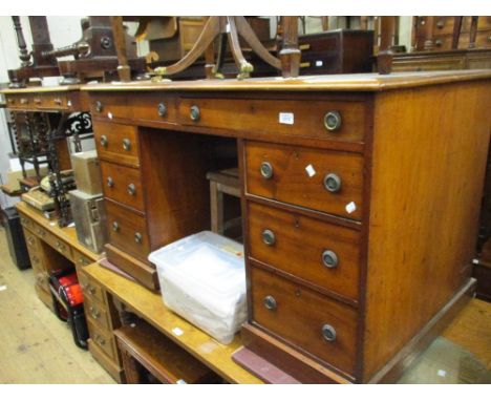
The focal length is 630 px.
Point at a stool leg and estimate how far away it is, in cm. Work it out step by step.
Location: (216, 208)
Endpoints: (214, 182), (218, 233)
Apparent size = √((218 − 214)² + (233 − 182)²) = 51 px
Physical size ≈ 21.0 cm
Distance from the camera = focal length × physical size / apparent size = 630 × 21.0 / 51 = 259.4 cm
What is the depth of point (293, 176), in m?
1.80
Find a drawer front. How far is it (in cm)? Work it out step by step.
Location: (280, 118)
Endpoints: (179, 109), (364, 122)
Apparent size = √((364 − 179)² + (122 − 109)²) = 185 px
Physical size ≈ 51.4 cm
Distance from the camera = focal length × physical size / apparent size = 630 × 51.4 / 185 = 175.0 cm
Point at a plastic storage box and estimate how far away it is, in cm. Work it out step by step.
Location: (205, 282)
Endpoints: (179, 239), (234, 334)
Apparent size = √((234 − 179)² + (334 − 239)²) = 110 px
Physical size ≈ 38.7 cm
Distance from the camera = focal length × physical size / apparent size = 630 × 38.7 / 110 = 221.6 cm
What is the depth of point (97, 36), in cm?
293.1
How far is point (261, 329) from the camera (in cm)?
202.0
